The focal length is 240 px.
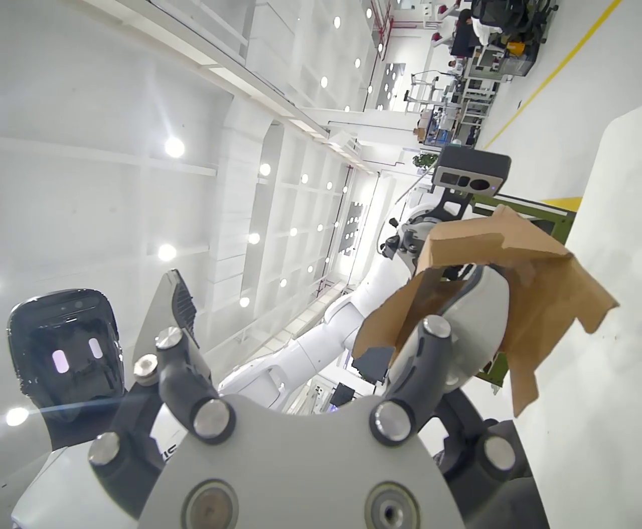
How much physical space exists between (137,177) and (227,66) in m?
1.984

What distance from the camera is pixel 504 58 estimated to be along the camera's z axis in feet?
7.825

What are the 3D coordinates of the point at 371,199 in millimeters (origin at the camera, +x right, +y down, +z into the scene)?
(1470, -1350, 6305)

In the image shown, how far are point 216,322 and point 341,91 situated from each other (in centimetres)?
575.2

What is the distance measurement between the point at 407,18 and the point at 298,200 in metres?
4.901

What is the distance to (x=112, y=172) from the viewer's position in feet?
9.883

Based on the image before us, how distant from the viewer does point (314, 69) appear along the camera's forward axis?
4.663 metres

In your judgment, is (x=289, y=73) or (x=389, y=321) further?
(x=289, y=73)

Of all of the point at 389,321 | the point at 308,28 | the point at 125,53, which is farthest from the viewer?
the point at 308,28

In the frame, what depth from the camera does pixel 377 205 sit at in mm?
6134

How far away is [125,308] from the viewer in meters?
3.547

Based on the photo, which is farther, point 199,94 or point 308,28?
point 308,28

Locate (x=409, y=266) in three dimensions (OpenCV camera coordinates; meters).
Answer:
(0.092, 0.015, 0.232)

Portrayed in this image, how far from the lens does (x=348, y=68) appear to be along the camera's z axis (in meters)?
5.373

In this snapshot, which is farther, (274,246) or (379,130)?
(274,246)

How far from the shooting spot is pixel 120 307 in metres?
3.485

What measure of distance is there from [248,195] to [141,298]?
2.458 meters

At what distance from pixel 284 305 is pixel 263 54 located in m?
5.265

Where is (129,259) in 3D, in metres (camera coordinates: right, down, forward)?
(-2.730, 0.130, 3.428)

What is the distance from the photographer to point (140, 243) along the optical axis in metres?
3.501

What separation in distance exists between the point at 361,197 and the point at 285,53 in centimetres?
361.0

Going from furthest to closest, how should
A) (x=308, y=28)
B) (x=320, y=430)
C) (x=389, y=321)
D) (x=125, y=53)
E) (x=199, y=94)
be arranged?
(x=308, y=28) > (x=199, y=94) > (x=125, y=53) > (x=389, y=321) > (x=320, y=430)

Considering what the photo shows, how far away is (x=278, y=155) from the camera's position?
4.711m
